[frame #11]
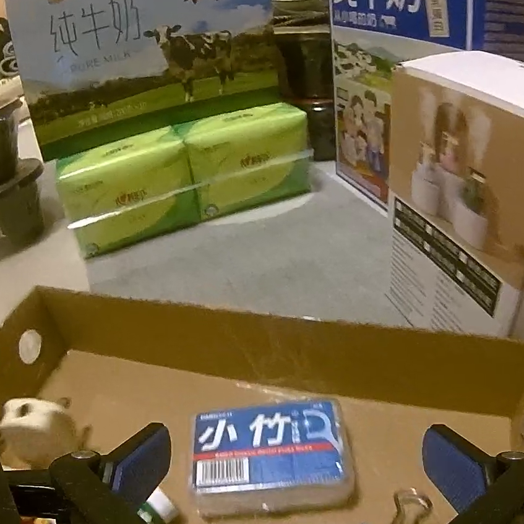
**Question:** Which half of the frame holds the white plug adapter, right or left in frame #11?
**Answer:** left

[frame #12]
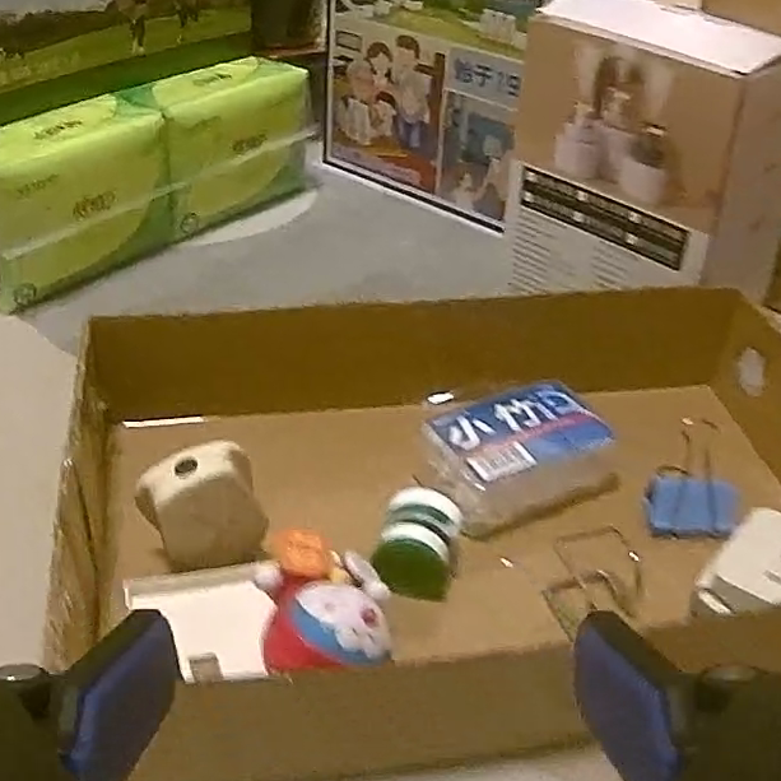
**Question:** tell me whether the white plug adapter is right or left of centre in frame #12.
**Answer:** right

